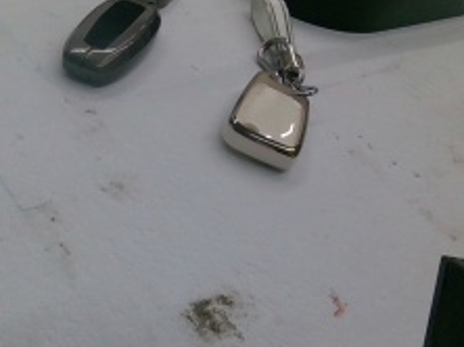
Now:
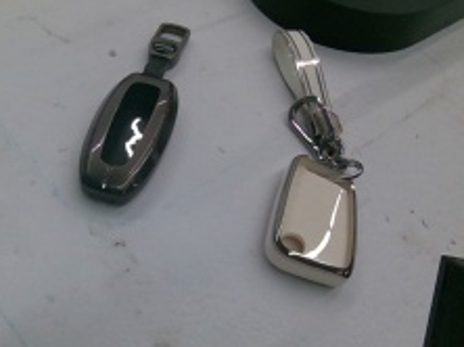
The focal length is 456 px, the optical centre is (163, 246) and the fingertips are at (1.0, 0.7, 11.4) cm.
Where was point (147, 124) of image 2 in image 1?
[129, 26]
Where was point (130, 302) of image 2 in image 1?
[93, 151]
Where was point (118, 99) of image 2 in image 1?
[106, 6]
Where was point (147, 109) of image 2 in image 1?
[130, 17]
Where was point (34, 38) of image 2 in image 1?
out of view
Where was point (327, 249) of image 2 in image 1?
[277, 135]
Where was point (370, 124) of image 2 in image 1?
[330, 75]
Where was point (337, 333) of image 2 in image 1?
[281, 204]
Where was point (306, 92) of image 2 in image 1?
[275, 34]
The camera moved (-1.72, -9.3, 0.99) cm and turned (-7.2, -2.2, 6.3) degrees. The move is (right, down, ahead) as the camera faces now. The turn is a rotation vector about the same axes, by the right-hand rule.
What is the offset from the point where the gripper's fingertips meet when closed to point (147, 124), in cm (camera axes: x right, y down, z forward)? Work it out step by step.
In image 1: (129, 26)
Lens distortion: small
Corrected for the turn = (129, 26) rotated by (7.2, 2.2, -6.3) degrees = (116, -44)
Disparity in y = -44 - 124 = -168 px
Pixels from centre = -44 - 246 = -290 px
Depth = (focal length · move down - pixels from centre · move ahead) / disparity = (456 · (-9.3) - (-290) · 0.99) / (-168) = (-4240.8 - (-287.1)) / (-168) = -3953.7 / (-168) = 23.5 cm
Right of the camera = (x - centre x) · depth / focal length = (147 - 163) · 23.5 / 456 = -0.8 cm
Down from the camera = (y - centre y) · depth / focal length = (124 - 246) · 23.5 / 456 = -6.3 cm
From the fingertips = (right, down, depth) - fingertips = (-0.8, -6.3, 23.5) - (1.0, 0.7, 11.4) = (-1.8, -7.0, 12.1) cm
Between the fingers? no
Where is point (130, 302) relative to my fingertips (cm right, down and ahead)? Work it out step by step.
In image 1: (93, 151)
Lens distortion: small
Corrected for the turn = (93, 151) rotated by (7.2, 2.2, -6.3) degrees = (95, 98)
Disparity in y = 98 - 302 = -204 px
Pixels from centre = 98 - 246 = -148 px
Depth = (focal length · move down - pixels from centre · move ahead) / disparity = (456 · (-9.3) - (-148) · 0.99) / (-204) = (-4240.8 - (-146.52)) / (-204) = -4094.28 / (-204) = 20.1 cm
Right of the camera = (x - centre x) · depth / focal length = (130 - 163) · 20.1 / 456 = -1.5 cm
Down from the camera = (y - centre y) · depth / focal length = (302 - 246) · 20.1 / 456 = 2.5 cm
From the fingertips = (right, down, depth) - fingertips = (-1.5, 2.5, 20.1) - (1.0, 0.7, 11.4) = (-2.5, 1.8, 8.7) cm
Between the fingers? no
